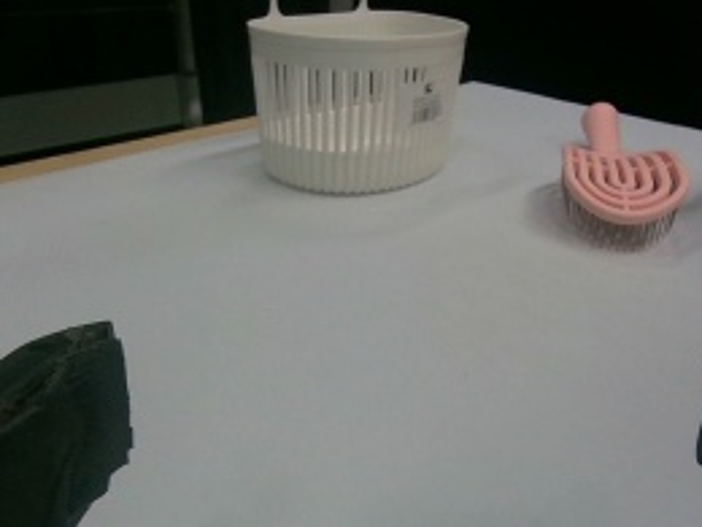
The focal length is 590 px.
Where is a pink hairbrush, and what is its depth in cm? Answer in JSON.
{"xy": [625, 187], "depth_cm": 35.7}
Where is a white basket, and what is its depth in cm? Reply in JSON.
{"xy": [357, 68], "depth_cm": 35.7}
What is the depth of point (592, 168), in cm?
37.4
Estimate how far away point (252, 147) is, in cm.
49.5
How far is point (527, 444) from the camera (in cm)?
21.6
